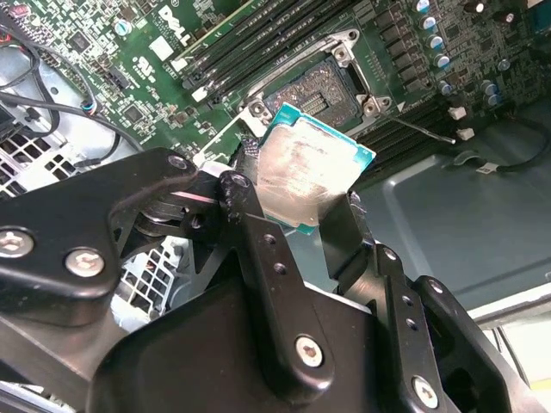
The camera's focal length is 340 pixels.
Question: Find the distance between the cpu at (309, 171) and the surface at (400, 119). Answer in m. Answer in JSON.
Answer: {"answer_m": 0.159}

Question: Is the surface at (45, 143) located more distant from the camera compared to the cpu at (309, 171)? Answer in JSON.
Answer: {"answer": true}

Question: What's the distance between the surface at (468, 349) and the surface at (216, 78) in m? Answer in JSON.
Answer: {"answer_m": 0.222}

